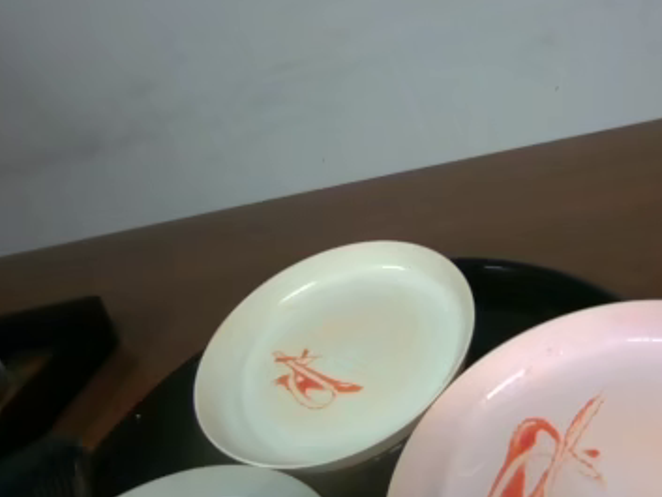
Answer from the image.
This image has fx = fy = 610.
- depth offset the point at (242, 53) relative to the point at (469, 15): 99 mm.
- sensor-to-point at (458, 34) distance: 572 mm.
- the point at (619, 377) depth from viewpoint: 282 mm.
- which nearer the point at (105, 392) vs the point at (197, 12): The point at (105, 392).
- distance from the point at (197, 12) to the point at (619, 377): 559 mm.
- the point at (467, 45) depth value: 576 mm.
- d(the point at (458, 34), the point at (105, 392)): 448 mm.
